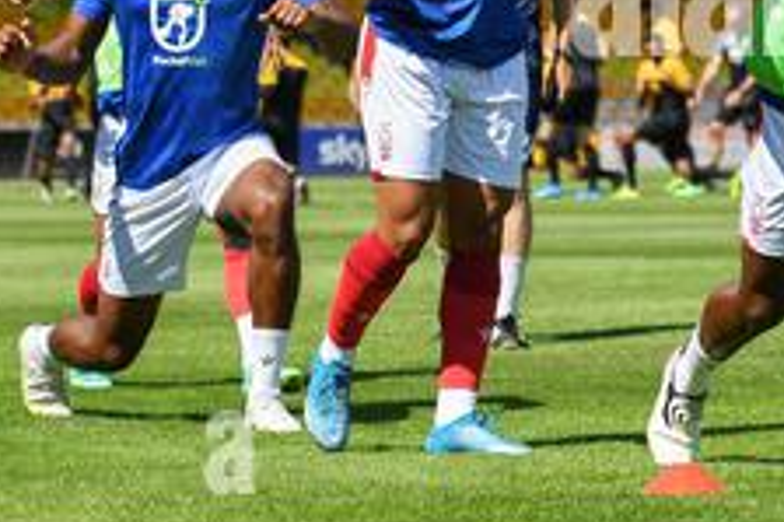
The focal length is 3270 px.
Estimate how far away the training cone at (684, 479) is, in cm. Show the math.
Edges: (644, 487), (722, 483)
Actual span ≈ 20.4 cm
Apparent span = sqrt((722 - 644)^2 + (487 - 483)^2) = 78 px
Depth = focal length * actual span / apparent span = 3270 * 20.4 / 78 = 855.2 cm
